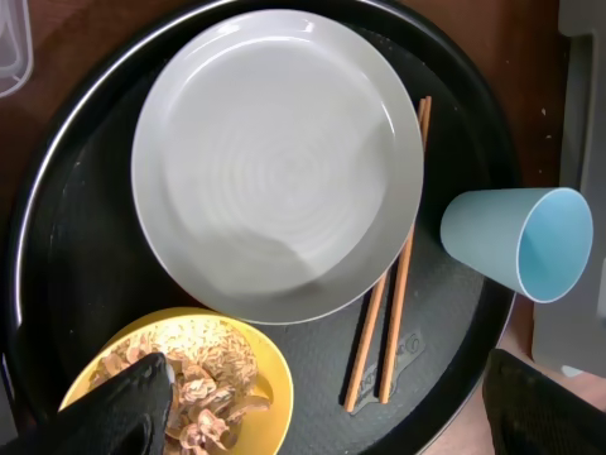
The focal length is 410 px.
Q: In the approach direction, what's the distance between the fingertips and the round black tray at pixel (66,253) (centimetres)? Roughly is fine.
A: about 12 centimetres
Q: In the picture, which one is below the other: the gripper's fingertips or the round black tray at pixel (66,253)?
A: the gripper's fingertips
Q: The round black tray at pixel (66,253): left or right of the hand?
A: left
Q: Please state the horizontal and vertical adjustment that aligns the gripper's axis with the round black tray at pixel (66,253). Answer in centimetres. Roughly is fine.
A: 14 centimetres left, 4 centimetres down
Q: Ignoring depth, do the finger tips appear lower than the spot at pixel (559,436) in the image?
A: no
